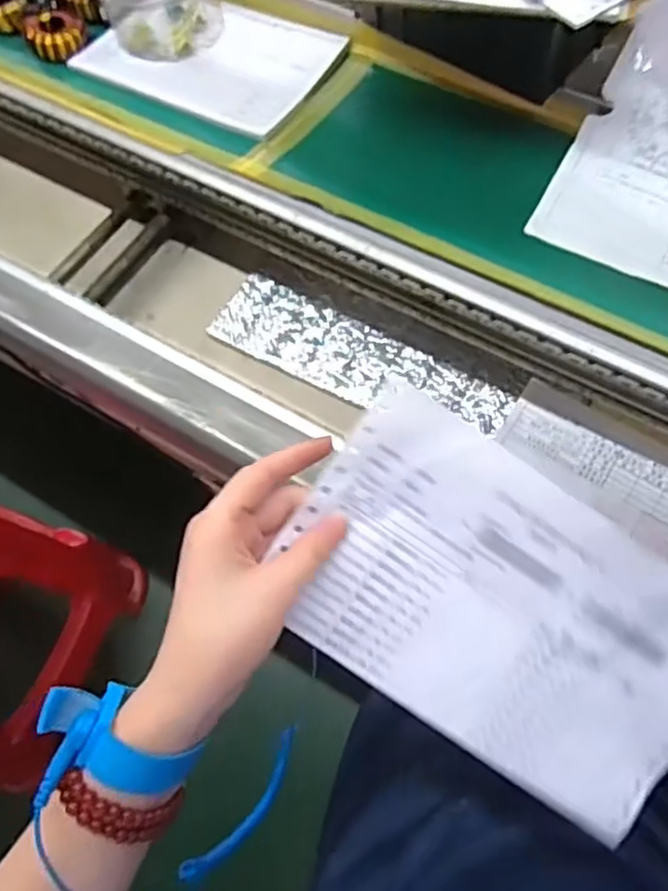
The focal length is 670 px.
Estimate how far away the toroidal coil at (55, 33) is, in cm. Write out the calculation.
Edge pixels: (22, 36), (89, 36)
Real size ≈ 5.9 cm
Size in the image = 89 − 22 = 67 px
Distance from the camera = focal length × real size / size in the image = 670 × 5.9 / 67 = 59.0 cm
